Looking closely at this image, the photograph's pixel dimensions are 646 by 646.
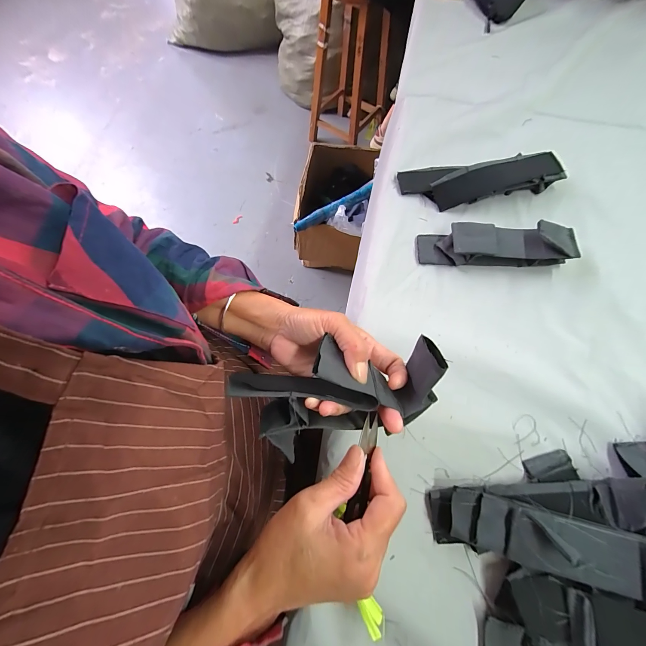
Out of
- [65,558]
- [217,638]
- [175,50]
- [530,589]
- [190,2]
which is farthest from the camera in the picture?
[175,50]

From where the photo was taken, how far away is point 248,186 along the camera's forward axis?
1.417 meters

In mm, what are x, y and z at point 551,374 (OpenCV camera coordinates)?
(262, 59, 342)

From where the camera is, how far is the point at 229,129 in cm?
152.3

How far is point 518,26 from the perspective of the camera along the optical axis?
0.605 meters

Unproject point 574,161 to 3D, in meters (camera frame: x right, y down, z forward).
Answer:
(0.395, -0.254, 0.466)

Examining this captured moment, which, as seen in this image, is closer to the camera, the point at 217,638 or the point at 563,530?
the point at 217,638

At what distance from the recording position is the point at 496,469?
0.304m

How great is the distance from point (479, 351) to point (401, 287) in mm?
120

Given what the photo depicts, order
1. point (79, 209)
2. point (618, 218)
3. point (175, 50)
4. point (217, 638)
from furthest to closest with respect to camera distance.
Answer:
point (175, 50) → point (618, 218) → point (217, 638) → point (79, 209)

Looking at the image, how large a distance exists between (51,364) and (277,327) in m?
0.166

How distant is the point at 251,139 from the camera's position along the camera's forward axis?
4.960 feet

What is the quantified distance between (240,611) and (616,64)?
0.949 m

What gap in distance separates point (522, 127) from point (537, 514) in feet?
1.882

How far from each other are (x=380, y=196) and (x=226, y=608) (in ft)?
1.560

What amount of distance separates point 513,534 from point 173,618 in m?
0.271

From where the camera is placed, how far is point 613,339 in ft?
1.191

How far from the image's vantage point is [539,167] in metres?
0.421

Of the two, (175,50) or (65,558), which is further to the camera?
(175,50)

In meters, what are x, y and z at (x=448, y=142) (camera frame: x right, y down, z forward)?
(0.198, -0.288, 0.466)

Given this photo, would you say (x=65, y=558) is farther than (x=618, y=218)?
No

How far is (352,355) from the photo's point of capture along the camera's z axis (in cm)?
23.3

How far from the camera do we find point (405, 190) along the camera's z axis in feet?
1.421
